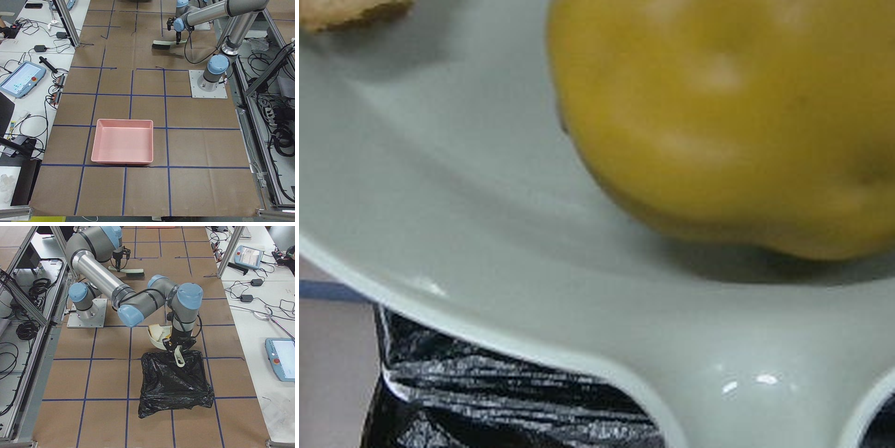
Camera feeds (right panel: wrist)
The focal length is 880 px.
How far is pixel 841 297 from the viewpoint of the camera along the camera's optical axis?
0.157 m

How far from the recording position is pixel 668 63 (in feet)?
0.462

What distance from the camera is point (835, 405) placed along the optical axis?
135mm

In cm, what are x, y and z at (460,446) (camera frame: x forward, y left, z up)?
(38.6, 6.0, -9.7)

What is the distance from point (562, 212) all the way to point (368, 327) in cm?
30.8

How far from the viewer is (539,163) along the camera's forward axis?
7.47 inches

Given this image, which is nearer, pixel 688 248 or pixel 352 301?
pixel 688 248

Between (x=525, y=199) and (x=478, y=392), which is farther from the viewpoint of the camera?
(x=478, y=392)

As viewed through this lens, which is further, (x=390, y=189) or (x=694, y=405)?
(x=390, y=189)

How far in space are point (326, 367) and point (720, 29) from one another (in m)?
0.391

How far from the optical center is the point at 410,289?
0.146 metres

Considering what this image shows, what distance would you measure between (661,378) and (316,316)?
1.188 ft

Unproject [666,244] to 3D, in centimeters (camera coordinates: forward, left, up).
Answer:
(18.2, -1.4, -0.4)

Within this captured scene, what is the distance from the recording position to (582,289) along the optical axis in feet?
0.537

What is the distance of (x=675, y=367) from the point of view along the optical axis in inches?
5.71

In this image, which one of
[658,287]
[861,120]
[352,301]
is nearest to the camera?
[861,120]

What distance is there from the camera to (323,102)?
0.583ft

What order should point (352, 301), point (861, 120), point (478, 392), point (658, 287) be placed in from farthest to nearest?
point (352, 301), point (478, 392), point (658, 287), point (861, 120)

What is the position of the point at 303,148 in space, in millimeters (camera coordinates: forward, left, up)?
(163, 51, 13)

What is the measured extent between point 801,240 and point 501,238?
0.193 ft

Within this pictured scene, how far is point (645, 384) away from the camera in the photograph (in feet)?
0.459

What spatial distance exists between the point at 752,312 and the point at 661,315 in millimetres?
16

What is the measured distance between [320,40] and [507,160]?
43 mm
